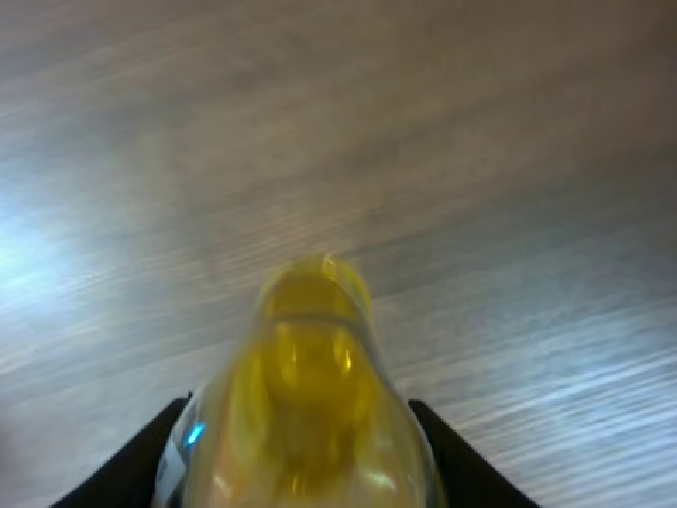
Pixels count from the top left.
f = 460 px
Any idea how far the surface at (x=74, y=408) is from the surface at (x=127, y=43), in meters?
0.210 meters
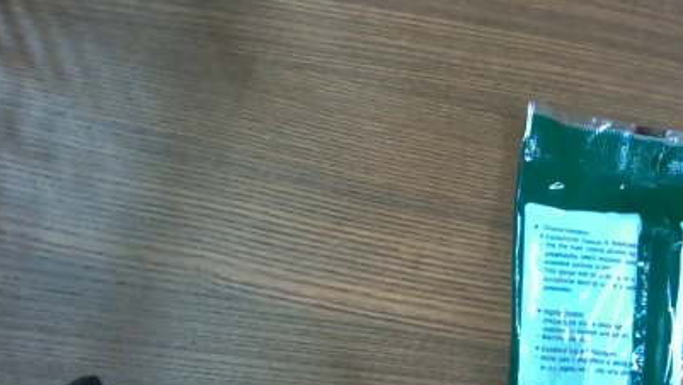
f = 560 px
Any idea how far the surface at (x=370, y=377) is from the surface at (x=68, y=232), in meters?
0.134 meters
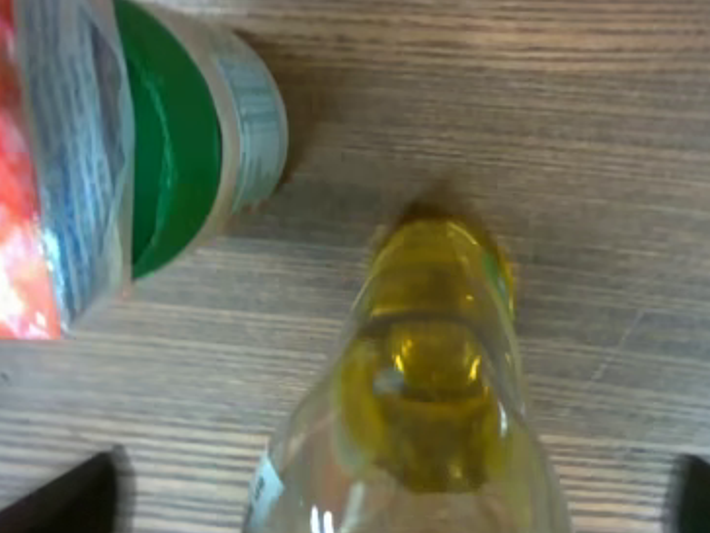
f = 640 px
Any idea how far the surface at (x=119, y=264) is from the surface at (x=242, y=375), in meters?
0.116 meters
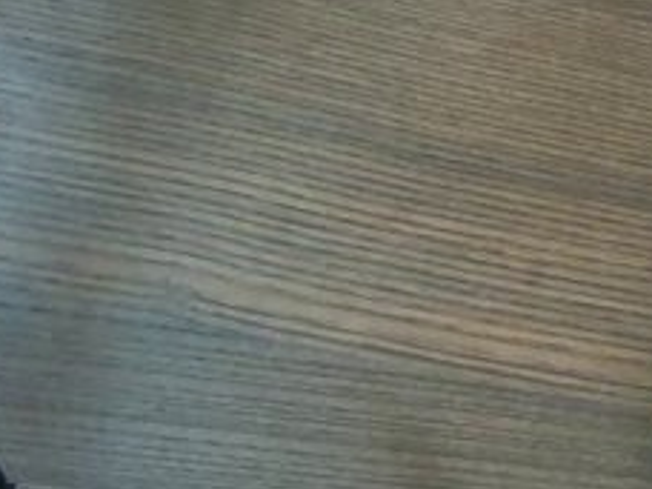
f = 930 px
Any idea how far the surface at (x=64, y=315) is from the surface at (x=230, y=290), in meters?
0.039 meters
